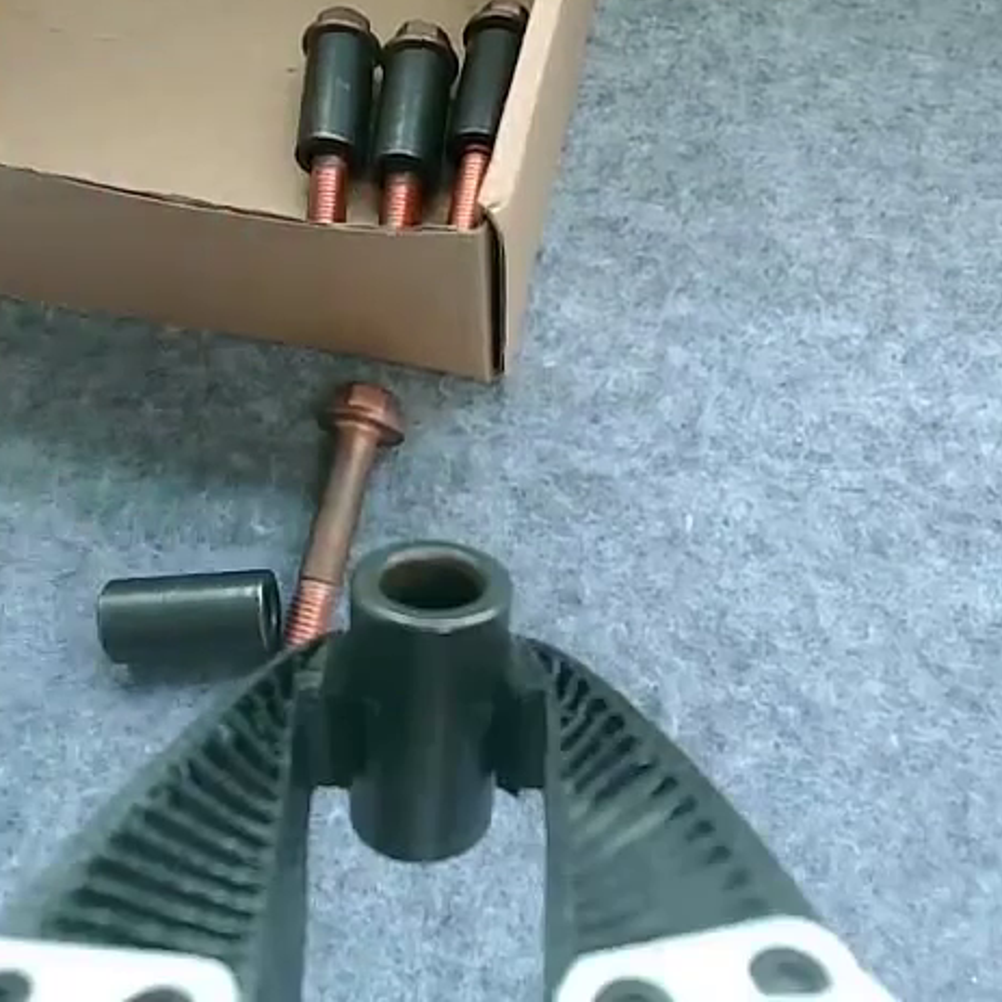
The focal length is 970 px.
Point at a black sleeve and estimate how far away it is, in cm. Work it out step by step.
Position in the image: (423, 775)
Endpoints: (429, 542), (429, 862)
Apparent span = 862 - 542 = 320 px
Real span ≈ 3.9 cm
Depth = focal length · real span / apparent span = 970 · 3.9 / 320 = 11.8 cm
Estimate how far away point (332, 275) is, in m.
0.20
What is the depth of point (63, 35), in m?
0.27
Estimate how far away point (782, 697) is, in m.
0.21
